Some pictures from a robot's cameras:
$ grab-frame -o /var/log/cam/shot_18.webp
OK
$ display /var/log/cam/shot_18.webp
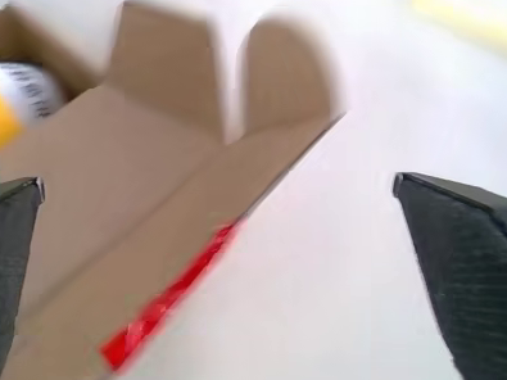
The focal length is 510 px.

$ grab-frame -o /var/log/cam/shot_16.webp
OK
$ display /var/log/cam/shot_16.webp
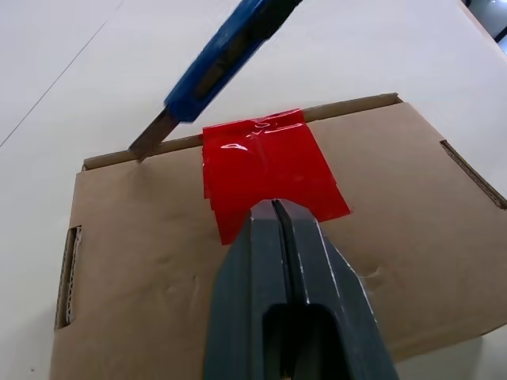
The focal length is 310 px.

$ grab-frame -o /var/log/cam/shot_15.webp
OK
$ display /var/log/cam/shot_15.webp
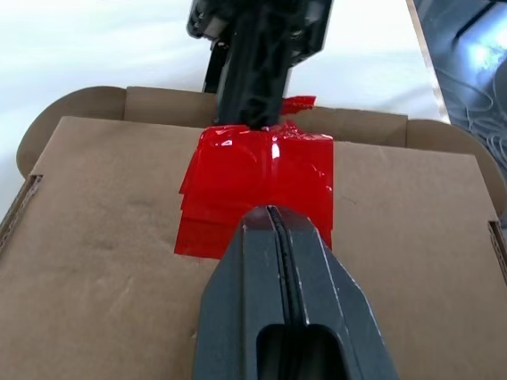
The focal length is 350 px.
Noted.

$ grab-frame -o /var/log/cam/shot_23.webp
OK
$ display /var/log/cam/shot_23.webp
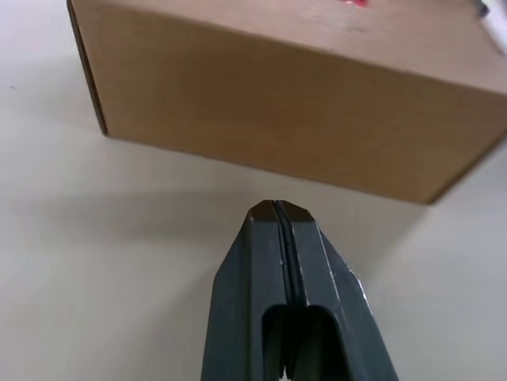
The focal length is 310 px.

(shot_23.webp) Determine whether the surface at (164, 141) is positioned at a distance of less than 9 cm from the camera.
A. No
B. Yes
A.
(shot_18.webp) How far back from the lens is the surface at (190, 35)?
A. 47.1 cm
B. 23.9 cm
B.
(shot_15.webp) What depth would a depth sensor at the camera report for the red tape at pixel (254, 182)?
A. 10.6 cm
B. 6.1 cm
A.
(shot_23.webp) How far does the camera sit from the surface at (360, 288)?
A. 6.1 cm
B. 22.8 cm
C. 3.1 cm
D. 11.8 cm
A.
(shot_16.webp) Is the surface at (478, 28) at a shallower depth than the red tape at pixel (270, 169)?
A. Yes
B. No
B.
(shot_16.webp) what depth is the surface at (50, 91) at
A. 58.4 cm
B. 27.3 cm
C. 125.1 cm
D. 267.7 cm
B.
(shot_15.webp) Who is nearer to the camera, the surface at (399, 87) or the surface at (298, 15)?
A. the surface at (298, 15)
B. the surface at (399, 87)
A.
